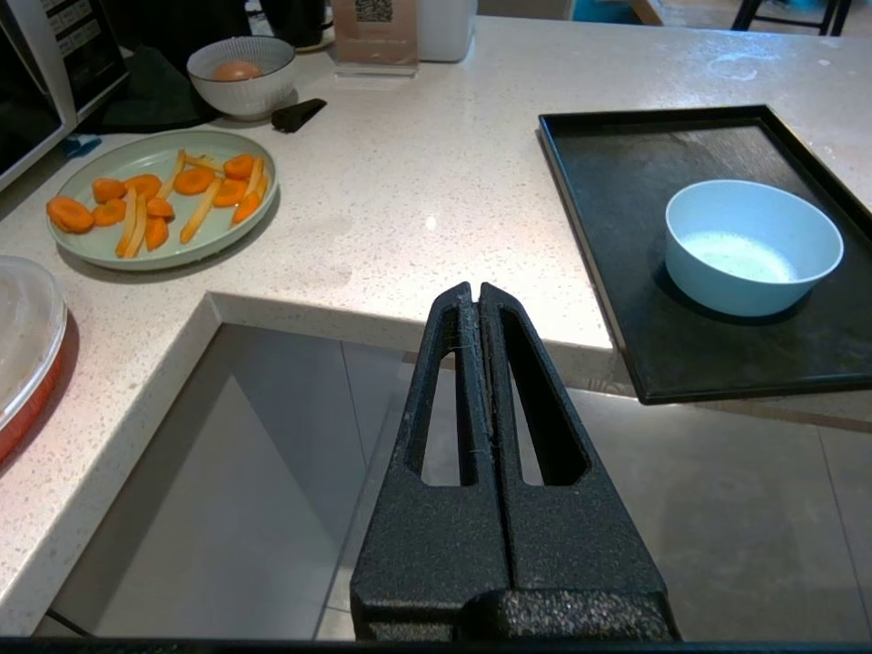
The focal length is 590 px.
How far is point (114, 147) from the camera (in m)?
0.605
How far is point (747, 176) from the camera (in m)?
0.550
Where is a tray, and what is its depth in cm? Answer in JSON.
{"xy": [605, 181], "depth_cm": 54.7}
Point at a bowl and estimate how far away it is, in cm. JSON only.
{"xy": [753, 245], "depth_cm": 47.4}
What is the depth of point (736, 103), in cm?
66.3
